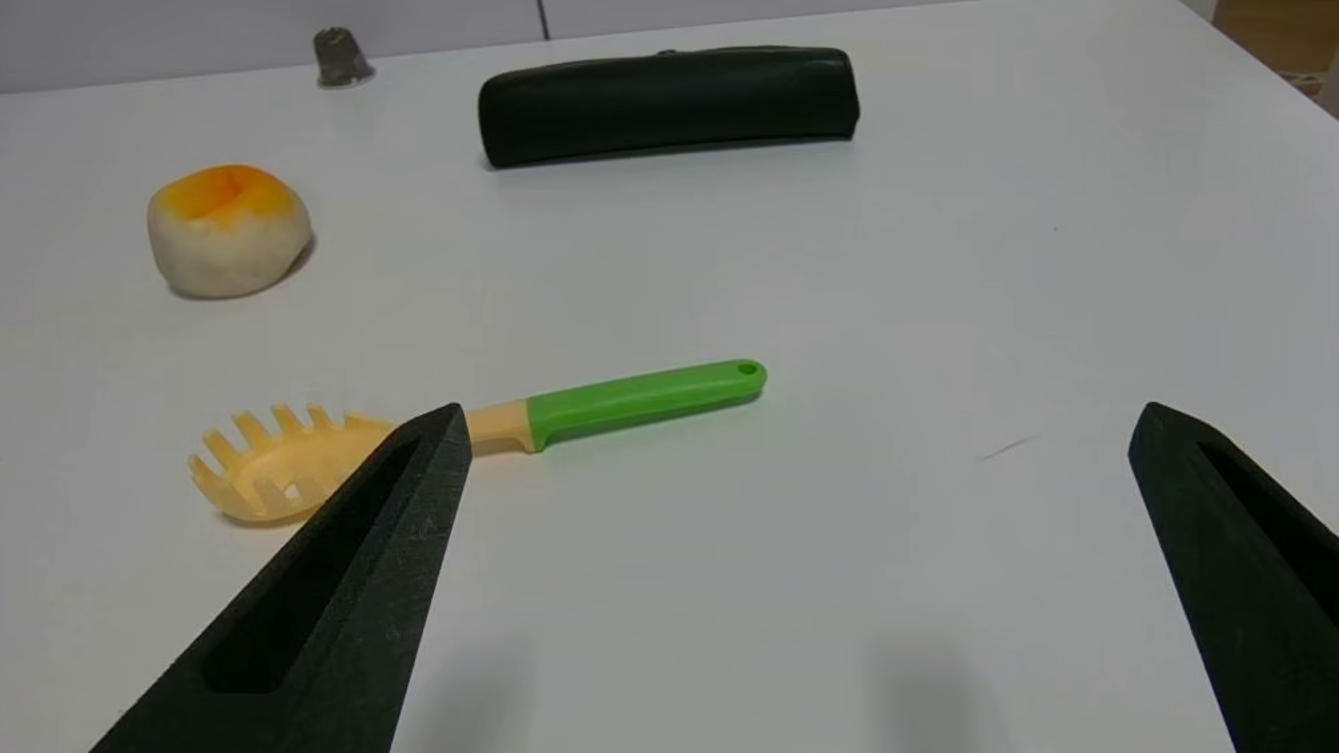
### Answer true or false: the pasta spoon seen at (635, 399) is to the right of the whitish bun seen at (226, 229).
true

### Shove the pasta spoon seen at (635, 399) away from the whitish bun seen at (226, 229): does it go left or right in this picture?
right

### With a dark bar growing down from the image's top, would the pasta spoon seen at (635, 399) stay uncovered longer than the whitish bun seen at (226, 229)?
yes

